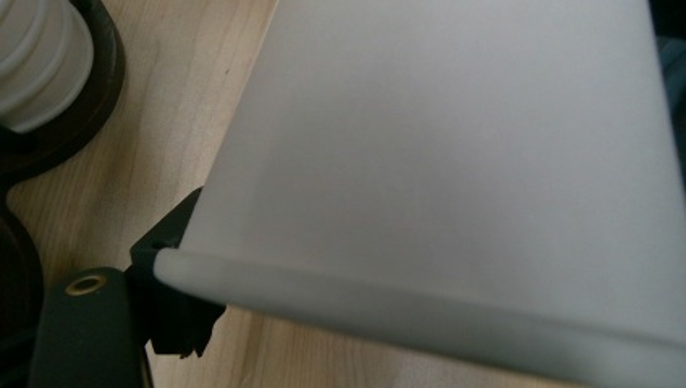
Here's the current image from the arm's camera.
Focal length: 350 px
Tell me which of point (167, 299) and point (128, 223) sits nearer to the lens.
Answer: Point (167, 299).
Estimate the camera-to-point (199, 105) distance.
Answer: Approximately 16.2 centimeters.
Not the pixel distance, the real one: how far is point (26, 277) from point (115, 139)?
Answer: Approximately 6.1 centimeters.
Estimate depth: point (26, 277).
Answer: Approximately 12.6 centimeters.
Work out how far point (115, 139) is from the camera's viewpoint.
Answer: Approximately 15.1 centimeters.
